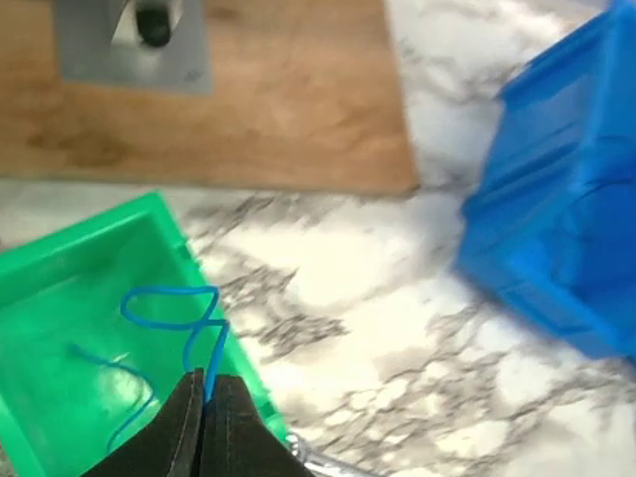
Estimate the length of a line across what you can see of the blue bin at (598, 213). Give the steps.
Actual size ≈ 26.2 cm
Edges: (593, 20), (593, 357)
Size in the image = 357 - 20 = 337 px
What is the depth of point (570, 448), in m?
0.50
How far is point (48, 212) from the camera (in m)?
0.36
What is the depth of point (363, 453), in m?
0.42
